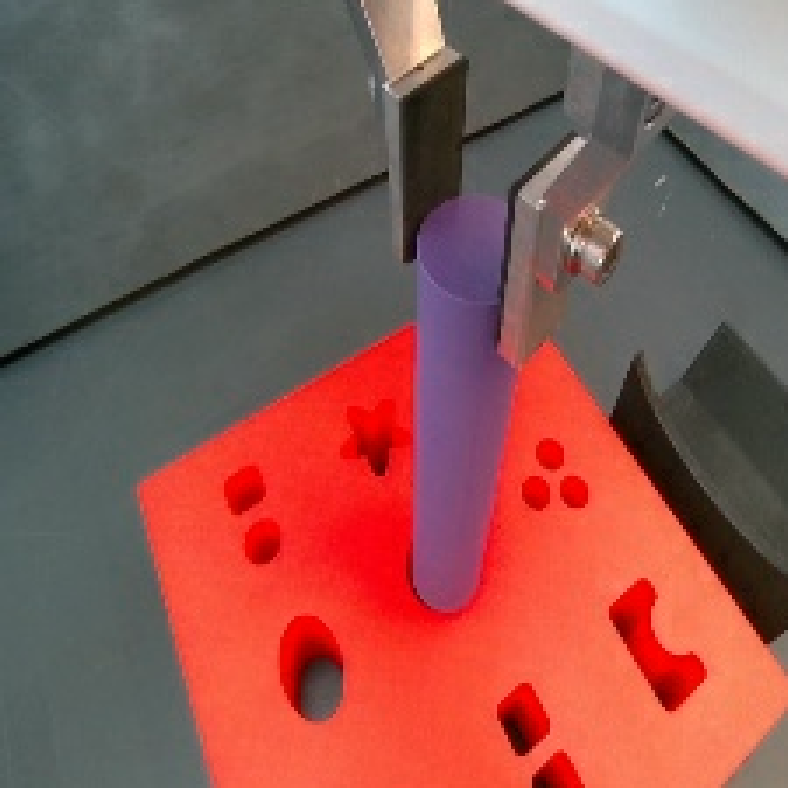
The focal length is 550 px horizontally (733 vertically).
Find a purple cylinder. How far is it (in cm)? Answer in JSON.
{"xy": [464, 383], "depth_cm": 15.7}
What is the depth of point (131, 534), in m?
0.315
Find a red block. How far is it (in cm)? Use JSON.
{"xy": [600, 677], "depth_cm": 24.1}
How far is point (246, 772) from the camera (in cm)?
21.9
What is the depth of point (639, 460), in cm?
31.5
